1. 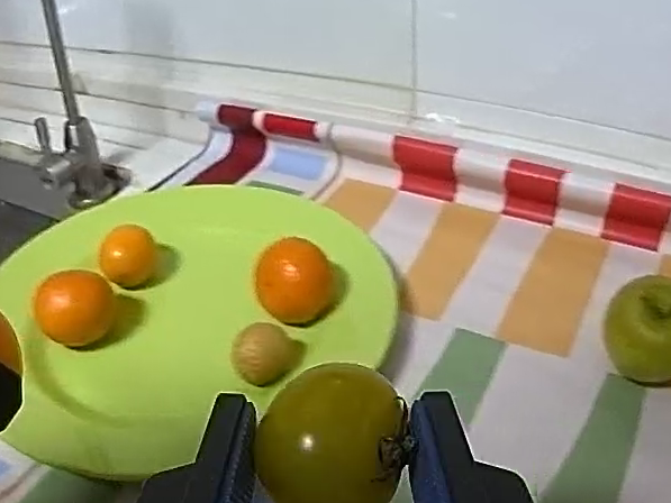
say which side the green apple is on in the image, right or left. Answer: Right.
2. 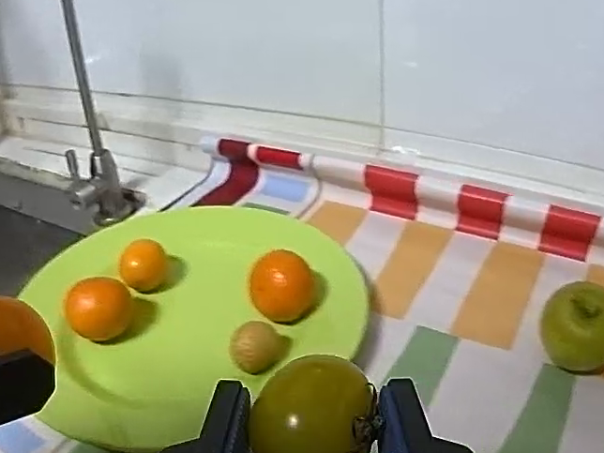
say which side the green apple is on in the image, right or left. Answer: Right.
